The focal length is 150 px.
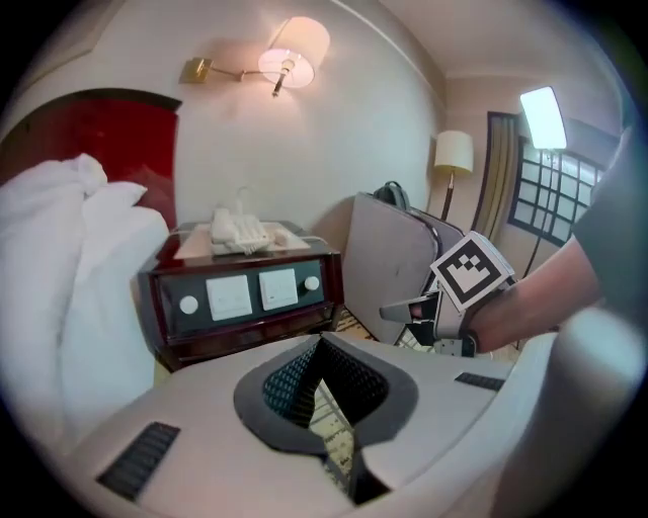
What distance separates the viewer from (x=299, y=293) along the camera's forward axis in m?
0.40

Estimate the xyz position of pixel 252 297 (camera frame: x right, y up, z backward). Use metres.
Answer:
(-0.155, -0.098, -0.333)

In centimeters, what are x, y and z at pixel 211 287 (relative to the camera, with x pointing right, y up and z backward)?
(-22.9, -6.8, -28.2)

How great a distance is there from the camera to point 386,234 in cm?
67.0

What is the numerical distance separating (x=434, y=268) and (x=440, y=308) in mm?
45

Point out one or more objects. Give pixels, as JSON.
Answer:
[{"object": "lit wall lamp", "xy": [293, 56]}]

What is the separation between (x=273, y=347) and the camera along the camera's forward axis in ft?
0.29

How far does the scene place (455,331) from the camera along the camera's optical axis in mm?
120

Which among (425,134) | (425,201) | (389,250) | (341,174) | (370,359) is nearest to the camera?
(370,359)

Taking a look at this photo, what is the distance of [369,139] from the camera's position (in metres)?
0.87

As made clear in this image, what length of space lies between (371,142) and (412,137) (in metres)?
0.63

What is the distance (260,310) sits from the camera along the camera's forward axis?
34.1 centimetres

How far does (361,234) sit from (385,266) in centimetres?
22.2

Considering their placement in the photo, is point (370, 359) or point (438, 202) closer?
point (370, 359)

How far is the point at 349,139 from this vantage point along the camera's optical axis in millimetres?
797

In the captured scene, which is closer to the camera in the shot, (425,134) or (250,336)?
(250,336)

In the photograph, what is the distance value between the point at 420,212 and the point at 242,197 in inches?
48.46

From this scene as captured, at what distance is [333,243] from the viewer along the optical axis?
106.3 cm
